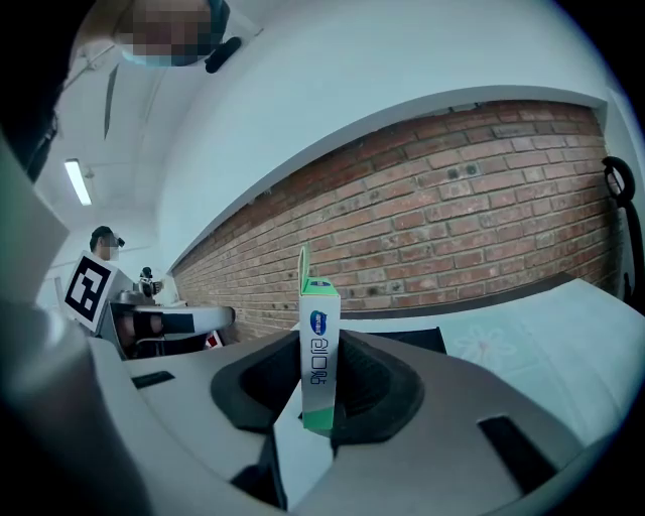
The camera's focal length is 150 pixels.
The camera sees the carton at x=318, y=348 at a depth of 4 inches.
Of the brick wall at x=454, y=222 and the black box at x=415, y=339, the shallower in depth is the black box.
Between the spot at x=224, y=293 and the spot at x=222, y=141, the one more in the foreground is the spot at x=222, y=141.
